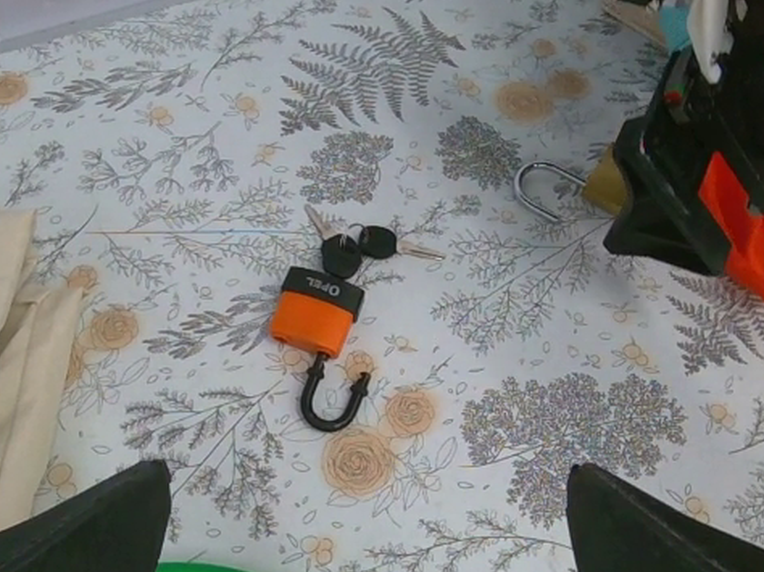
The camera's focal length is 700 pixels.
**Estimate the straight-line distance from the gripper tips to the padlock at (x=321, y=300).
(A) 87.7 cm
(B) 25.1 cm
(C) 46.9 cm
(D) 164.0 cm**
B

